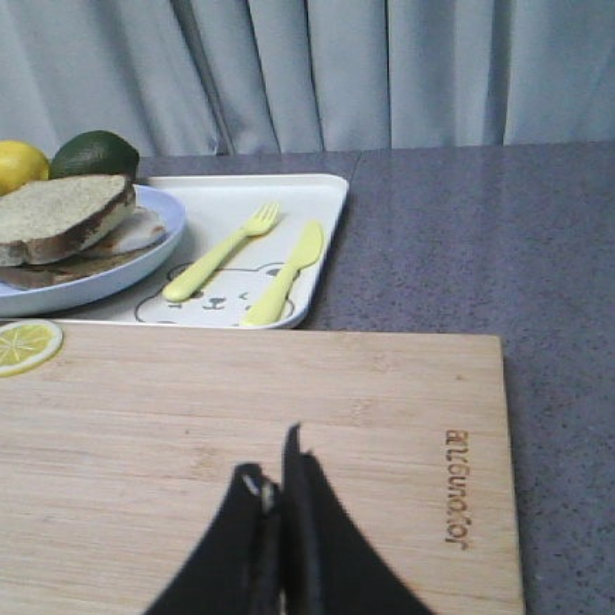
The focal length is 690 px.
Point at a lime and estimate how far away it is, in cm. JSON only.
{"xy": [98, 151], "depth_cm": 63.6}
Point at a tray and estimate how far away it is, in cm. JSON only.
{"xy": [218, 204], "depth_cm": 64.3}
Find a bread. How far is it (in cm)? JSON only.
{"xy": [41, 222], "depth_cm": 49.6}
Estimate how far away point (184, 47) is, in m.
0.705
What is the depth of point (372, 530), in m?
0.291
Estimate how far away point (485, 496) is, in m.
0.298
